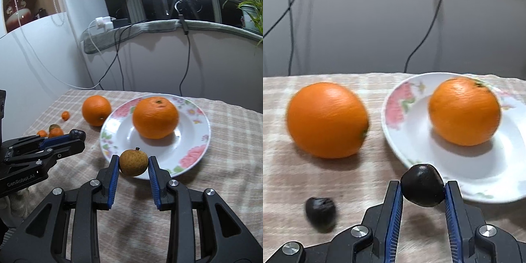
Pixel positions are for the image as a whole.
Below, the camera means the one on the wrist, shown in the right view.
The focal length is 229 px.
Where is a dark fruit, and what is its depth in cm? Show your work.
Position in the image: (422, 185)
Edge pixels: (420, 163), (424, 207)
Size in pixels = √((424 − 420)² + (207 − 163)²) = 44 px
True size ≈ 2.3 cm
Depth = focal length × true size / size in pixels = 229 × 2.3 / 44 = 12.0 cm
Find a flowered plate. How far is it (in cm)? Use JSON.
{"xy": [517, 138], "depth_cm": 24.5}
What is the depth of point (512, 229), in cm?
17.5
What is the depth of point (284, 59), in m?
0.398
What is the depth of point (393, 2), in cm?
38.4
